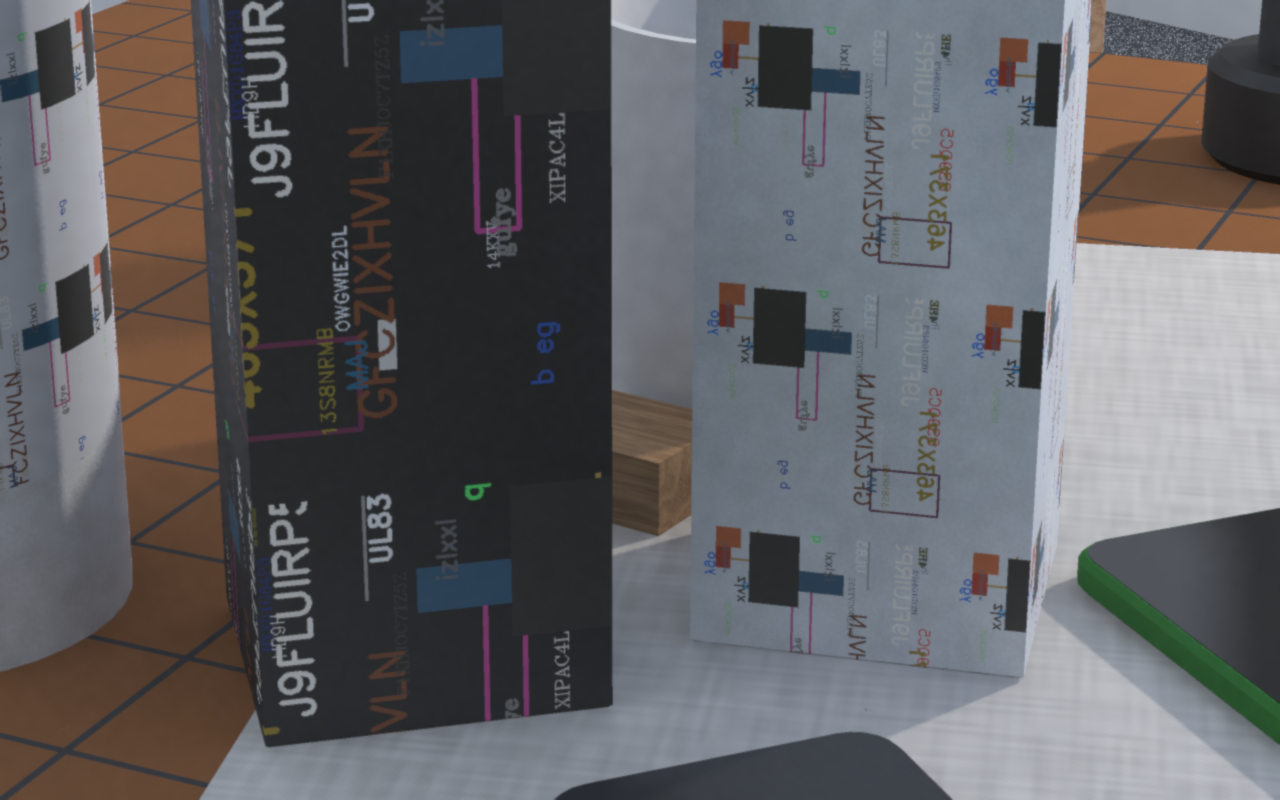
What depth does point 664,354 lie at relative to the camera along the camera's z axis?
65.5cm

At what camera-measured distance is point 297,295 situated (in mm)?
503

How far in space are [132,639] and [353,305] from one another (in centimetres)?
11.6

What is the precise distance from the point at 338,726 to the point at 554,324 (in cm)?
9.1

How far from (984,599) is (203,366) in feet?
0.850

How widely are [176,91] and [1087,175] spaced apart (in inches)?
12.89

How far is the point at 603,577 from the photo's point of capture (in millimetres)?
540

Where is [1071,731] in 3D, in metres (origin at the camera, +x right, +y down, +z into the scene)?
(0.085, 0.066, 0.543)

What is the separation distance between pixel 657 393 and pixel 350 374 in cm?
16.0

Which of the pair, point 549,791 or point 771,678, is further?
point 771,678

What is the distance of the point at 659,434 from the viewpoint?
63.7 centimetres

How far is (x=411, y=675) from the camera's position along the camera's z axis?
0.537 meters

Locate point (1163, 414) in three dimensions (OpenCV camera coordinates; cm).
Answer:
(13.3, 0.4, 69.8)

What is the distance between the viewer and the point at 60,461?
56.5 centimetres

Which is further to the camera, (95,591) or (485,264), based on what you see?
(95,591)

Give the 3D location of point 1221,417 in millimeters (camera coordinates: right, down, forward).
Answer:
(148, 4, 696)

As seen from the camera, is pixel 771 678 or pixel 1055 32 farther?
pixel 771 678

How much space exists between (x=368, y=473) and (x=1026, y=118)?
14.2 cm

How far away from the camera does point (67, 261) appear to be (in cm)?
55.5

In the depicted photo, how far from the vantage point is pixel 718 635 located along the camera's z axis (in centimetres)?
57.6

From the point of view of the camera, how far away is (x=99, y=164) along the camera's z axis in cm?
56.8
